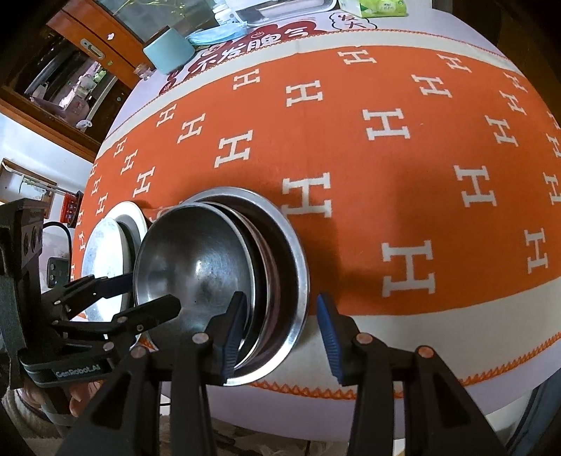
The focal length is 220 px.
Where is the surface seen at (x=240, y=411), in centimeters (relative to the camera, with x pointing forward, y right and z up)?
(16.3, -4.1, -17.2)

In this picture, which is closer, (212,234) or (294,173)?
(212,234)

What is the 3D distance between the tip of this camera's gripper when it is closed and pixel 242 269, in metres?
0.03

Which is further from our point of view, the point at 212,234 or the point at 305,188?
the point at 305,188

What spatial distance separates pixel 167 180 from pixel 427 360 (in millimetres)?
321

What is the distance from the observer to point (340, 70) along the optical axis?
0.21 m

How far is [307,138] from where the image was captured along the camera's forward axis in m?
0.20

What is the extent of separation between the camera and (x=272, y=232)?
13.5cm

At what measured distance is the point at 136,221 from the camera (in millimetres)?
238

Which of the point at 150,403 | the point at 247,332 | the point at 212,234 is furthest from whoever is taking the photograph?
the point at 212,234

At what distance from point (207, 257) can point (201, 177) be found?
0.14 metres

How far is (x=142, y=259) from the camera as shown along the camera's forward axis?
145 mm

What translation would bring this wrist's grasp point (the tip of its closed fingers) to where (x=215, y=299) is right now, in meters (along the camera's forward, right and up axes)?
(0.018, -0.049, -0.006)

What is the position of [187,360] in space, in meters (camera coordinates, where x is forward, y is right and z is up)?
(0.062, -0.033, -0.042)

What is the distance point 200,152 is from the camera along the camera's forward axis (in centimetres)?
25.0

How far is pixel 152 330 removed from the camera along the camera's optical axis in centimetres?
13.3

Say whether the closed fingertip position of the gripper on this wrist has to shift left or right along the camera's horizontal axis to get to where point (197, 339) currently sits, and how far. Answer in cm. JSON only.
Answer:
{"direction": "left", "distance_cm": 3.4}

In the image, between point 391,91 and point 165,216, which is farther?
point 391,91

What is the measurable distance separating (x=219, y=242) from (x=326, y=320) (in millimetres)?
84

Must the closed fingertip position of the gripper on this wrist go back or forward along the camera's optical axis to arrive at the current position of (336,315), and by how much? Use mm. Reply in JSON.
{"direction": "back", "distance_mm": 34}

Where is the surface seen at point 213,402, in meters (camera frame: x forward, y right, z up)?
(0.174, -0.073, -0.174)

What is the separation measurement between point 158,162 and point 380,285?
0.34 m

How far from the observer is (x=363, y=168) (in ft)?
0.58

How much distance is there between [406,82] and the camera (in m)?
0.18

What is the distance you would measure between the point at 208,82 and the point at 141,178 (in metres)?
0.21

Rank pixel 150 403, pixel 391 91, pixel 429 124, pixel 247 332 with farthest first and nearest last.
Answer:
pixel 391 91
pixel 429 124
pixel 247 332
pixel 150 403

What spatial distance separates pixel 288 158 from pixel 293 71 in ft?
0.54
